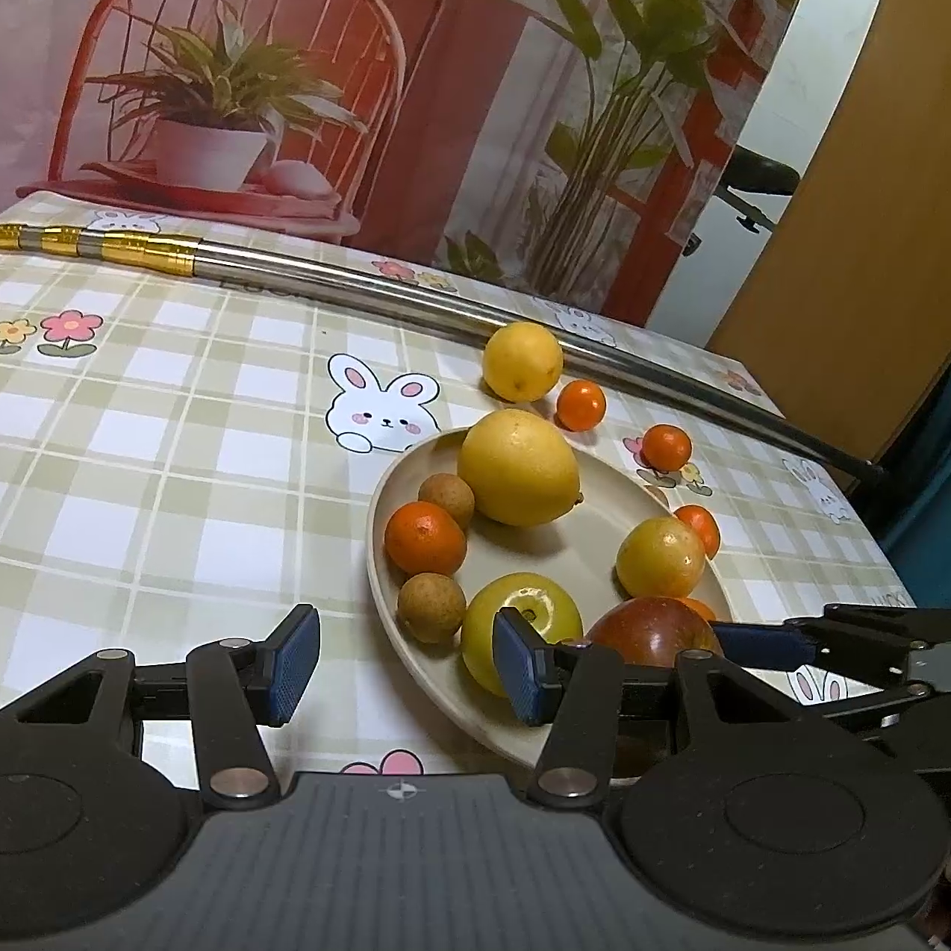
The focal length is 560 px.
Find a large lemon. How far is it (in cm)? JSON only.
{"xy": [516, 460], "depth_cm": 24.9}
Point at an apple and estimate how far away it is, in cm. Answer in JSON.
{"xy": [644, 628], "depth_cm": 18.2}
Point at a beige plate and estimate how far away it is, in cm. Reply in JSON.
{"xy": [573, 552], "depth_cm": 28.2}
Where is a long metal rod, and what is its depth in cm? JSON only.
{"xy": [180, 254], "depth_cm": 36.2}
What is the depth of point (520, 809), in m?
0.06
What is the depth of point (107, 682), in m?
0.08
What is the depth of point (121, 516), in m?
0.22
